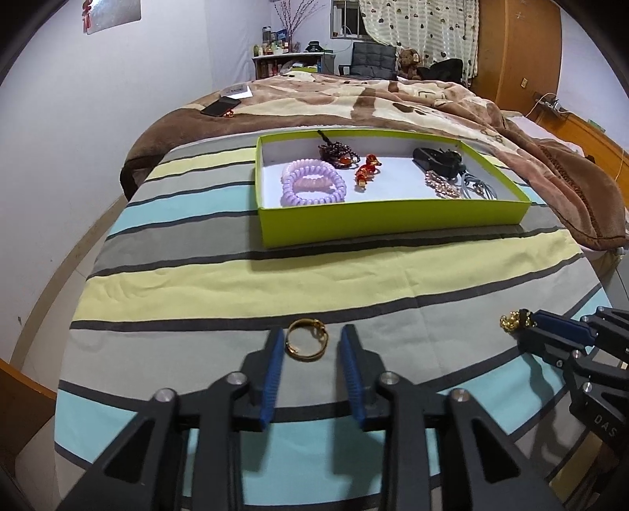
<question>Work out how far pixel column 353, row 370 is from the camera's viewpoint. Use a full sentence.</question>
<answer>The camera is separated from pixel column 353, row 370 by 87 millimeters.</answer>
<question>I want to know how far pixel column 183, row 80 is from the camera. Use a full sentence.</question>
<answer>Pixel column 183, row 80 lies at roughly 1108 millimeters from the camera.</answer>
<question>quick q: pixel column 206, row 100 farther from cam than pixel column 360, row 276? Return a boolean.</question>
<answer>true</answer>
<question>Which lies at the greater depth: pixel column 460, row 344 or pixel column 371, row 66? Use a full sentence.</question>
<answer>In this photo, of pixel column 460, row 344 and pixel column 371, row 66, the more distant one is pixel column 371, row 66.</answer>
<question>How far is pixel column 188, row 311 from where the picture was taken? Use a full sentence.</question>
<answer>The camera is separated from pixel column 188, row 311 by 133 millimeters.</answer>
